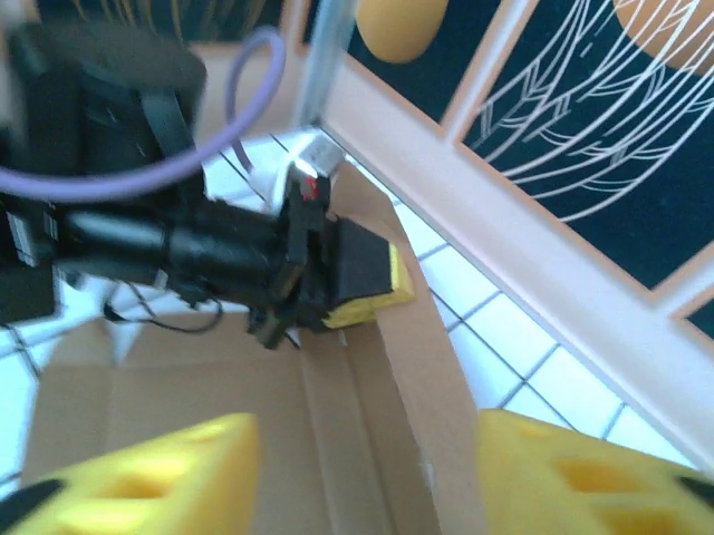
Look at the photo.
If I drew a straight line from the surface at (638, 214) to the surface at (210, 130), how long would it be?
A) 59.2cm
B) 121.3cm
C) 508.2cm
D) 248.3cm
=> A
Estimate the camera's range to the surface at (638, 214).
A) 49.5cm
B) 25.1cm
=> A
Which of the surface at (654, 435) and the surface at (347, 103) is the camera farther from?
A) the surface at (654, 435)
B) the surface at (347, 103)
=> B
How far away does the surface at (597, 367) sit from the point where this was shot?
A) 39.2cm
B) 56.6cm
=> B
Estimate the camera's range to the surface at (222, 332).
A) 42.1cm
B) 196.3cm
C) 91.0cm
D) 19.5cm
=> A
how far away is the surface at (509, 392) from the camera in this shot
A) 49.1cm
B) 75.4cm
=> A
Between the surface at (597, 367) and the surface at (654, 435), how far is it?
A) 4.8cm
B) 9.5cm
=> B
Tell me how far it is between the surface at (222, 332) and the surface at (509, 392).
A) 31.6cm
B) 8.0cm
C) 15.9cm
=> A
